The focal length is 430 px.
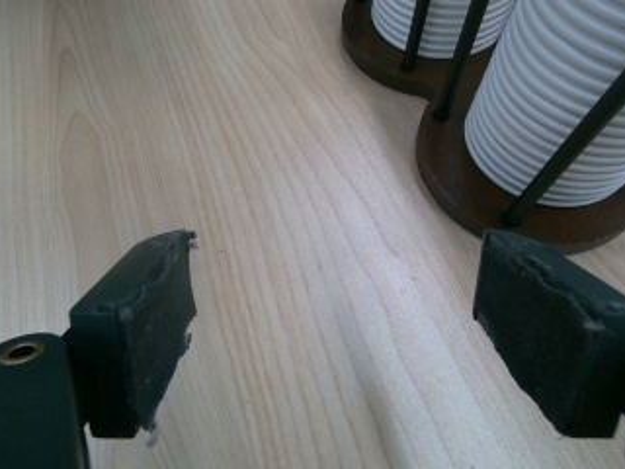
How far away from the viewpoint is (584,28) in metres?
0.127

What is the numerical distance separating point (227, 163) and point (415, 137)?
0.322 ft

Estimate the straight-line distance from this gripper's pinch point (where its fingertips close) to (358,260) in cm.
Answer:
8.0

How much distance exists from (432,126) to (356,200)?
5.3 centimetres

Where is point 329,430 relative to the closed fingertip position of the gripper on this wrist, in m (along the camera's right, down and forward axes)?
(0.001, 0.065, 0.046)

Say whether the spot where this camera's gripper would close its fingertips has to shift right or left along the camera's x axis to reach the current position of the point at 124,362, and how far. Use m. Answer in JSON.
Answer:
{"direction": "left", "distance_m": 0.036}

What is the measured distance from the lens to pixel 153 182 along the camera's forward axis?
21.2cm

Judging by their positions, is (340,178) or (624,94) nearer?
(624,94)

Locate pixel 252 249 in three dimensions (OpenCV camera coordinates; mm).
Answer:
(-27, 7, 194)

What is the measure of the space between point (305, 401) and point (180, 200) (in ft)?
0.366

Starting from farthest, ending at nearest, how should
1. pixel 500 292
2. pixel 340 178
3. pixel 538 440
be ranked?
pixel 340 178
pixel 538 440
pixel 500 292

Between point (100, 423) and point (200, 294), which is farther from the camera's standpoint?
point (200, 294)

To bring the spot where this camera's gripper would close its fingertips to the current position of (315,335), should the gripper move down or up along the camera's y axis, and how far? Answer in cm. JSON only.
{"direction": "down", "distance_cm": 3.3}

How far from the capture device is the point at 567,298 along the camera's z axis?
7.3cm

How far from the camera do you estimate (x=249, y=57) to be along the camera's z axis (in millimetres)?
253

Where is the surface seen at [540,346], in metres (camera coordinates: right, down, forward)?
(0.042, 0.021, 0.080)

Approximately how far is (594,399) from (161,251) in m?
0.084

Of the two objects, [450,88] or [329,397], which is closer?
[329,397]

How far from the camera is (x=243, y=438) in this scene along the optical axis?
15.8 cm

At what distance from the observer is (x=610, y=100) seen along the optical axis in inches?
4.56

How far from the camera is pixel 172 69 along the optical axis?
0.250 metres

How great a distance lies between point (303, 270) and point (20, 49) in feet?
0.776

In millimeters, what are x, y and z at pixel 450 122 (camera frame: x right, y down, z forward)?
(68, -55, 211)

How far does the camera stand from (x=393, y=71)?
0.753ft

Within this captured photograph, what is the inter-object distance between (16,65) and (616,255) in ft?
1.128

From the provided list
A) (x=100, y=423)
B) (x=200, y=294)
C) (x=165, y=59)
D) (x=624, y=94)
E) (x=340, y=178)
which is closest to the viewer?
(x=100, y=423)

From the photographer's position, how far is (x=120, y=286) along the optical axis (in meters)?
0.074
